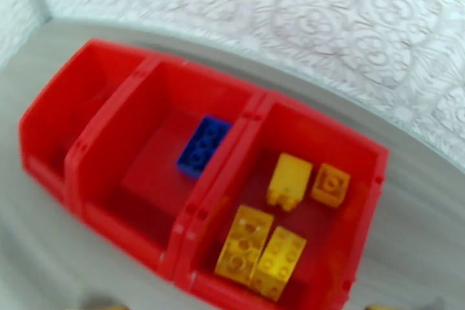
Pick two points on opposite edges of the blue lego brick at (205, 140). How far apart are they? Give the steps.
True span: about 6.6 cm
Opposite edges: (184, 174), (218, 119)
Apparent span = sqrt((218 - 184)^2 + (174 - 119)^2) = 65 px
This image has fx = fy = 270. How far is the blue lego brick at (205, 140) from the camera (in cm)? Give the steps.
Distance = focal length * true span / apparent span = 270 * 6.6 / 65 = 27.4 cm
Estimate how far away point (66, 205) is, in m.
0.22
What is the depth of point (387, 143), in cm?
31.1
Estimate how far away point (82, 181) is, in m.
0.20
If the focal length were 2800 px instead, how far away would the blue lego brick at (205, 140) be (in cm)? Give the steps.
Distance = focal length * true span / apparent span = 2800 * 6.6 / 65 = 284.3 cm
